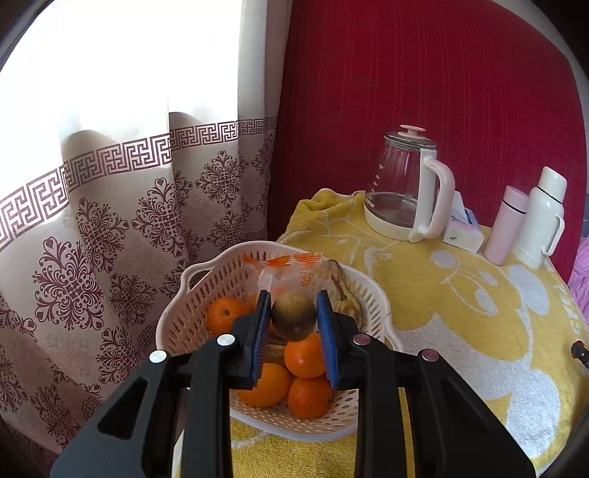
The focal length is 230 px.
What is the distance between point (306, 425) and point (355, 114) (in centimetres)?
90.3

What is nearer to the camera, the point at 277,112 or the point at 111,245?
the point at 111,245

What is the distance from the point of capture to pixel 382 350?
0.232 ft

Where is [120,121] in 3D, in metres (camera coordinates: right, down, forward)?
(-0.262, -0.183, 0.238)

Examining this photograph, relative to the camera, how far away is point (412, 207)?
364mm

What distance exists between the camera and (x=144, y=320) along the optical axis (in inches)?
16.45

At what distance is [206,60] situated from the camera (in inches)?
14.43

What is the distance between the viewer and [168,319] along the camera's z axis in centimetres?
14.2

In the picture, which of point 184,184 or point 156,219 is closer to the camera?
point 156,219

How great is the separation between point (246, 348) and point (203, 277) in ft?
0.415

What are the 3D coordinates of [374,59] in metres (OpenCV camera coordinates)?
(0.324, -0.714, 0.635)

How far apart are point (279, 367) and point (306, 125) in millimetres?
866

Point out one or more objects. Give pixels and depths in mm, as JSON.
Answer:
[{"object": "orange-printed plastic bag", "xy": [283, 272], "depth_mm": 206}, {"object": "brown-green kiwi", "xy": [293, 315], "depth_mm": 106}, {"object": "tissue pack", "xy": [461, 228], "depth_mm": 356}, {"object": "white perforated basket", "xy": [183, 320], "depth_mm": 159}, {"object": "browned banana", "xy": [344, 294], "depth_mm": 209}]

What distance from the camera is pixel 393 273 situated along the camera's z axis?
0.999ft

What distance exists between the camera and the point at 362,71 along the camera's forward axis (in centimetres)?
67.0

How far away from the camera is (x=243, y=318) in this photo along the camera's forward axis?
0.319 ft

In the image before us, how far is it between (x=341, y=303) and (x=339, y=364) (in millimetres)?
138

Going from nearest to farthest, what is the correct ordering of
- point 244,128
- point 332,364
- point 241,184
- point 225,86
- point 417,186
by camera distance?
point 332,364
point 417,186
point 225,86
point 244,128
point 241,184
